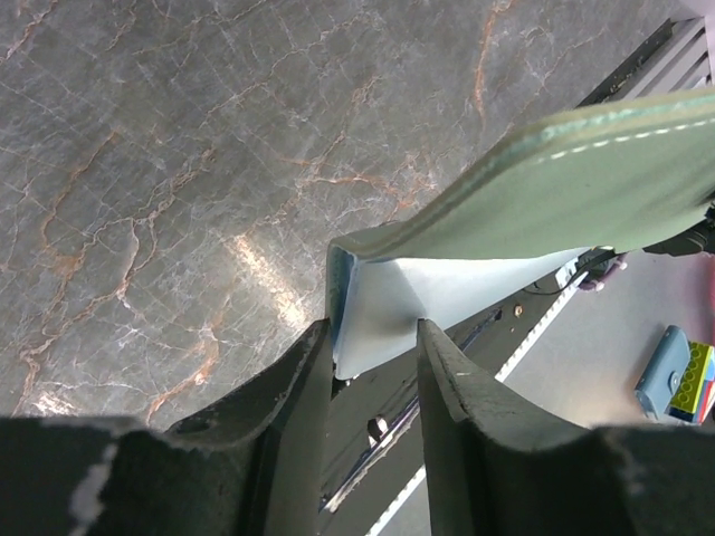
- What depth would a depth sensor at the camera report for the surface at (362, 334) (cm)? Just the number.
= 15.0
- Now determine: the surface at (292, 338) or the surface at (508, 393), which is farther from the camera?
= surface at (292, 338)
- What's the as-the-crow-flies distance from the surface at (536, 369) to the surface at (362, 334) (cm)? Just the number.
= 37.0
